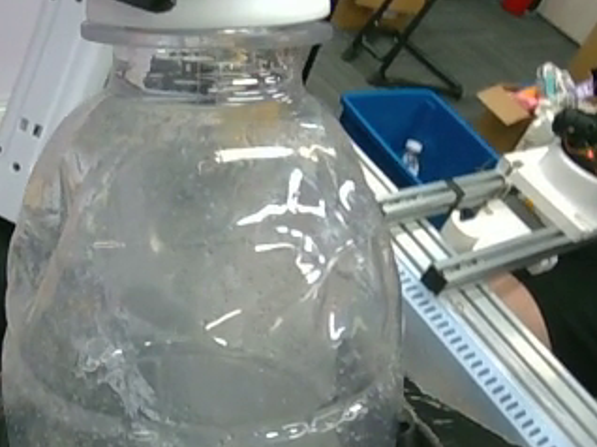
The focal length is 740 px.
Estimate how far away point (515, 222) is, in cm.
97.3
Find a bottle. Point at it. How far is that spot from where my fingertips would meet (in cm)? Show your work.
Where the fingertips would meet: at (205, 346), depth ≈ 14.9 cm
Bottle: at (205, 344), depth ≈ 8.5 cm
Forward = object depth − fingertip depth = 8.5 − 14.9 = -6.4 cm
Right of the fingertips ≈ 0.1 cm
Down from the fingertips ≈ -0.8 cm
Total distance = √(forward² + right² + down²) = √((-6.4)² + 0.1² + (-0.8)²) = 6.5 cm
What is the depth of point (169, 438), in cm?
8.6
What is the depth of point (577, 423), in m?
0.755
